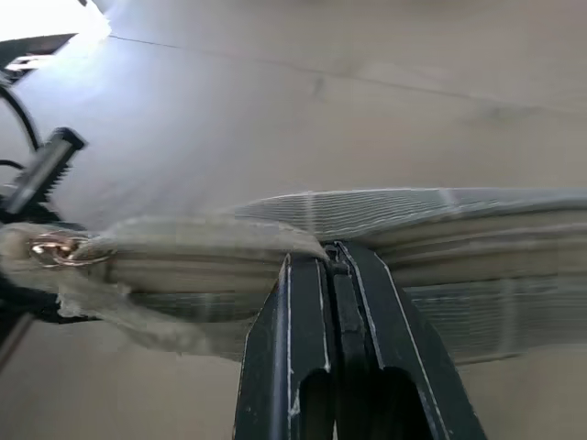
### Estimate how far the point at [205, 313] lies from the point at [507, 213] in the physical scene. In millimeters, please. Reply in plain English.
Between the point at [507, 213] and the point at [205, 313], the distance is 90 mm.

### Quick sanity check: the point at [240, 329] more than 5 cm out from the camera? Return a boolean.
True

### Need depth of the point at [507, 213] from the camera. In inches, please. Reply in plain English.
The z-distance from the camera to the point at [507, 213] is 3.9 in.

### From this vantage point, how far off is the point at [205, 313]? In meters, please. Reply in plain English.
Measured from the camera, the point at [205, 313] is 0.104 m away.

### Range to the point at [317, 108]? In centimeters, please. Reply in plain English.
The range from the camera to the point at [317, 108] is 30.7 cm.

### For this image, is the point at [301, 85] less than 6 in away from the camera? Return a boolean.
False

